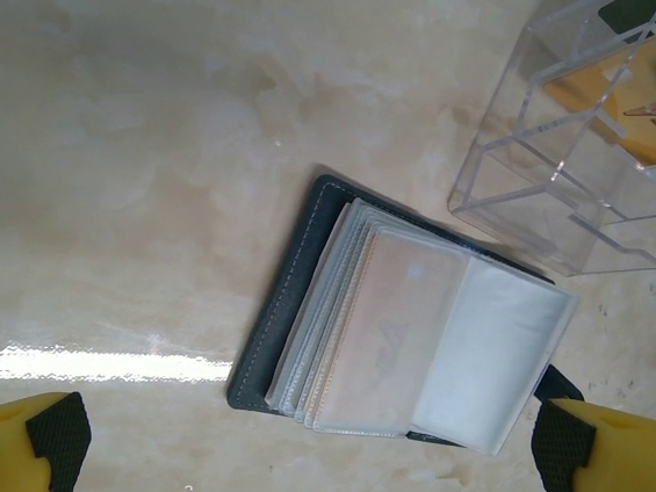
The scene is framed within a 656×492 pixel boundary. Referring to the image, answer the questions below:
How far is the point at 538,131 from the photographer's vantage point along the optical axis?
23.5cm

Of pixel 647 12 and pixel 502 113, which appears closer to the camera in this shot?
pixel 647 12

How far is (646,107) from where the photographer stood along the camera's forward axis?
0.202 m

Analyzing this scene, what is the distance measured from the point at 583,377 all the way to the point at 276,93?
0.268 metres

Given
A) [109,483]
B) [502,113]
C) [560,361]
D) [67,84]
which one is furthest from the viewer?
[560,361]

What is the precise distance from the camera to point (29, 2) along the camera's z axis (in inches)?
5.21

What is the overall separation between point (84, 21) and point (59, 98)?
2.5 centimetres

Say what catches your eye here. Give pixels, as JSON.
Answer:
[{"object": "acrylic stand", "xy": [547, 192]}]

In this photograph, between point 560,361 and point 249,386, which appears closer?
point 249,386

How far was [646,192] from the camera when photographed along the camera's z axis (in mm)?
286

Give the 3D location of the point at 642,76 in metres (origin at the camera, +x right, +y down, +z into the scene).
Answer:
(0.126, -0.068, 0.189)

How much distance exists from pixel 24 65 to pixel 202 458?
16.1cm

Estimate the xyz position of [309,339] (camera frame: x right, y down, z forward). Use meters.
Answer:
(-0.008, 0.039, 0.189)

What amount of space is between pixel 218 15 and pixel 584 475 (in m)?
0.164

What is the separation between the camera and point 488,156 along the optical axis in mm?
224

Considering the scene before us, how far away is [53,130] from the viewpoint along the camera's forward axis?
0.142 m

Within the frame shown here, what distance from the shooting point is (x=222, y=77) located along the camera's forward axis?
0.162 metres

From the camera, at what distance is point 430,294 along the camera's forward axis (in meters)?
0.209
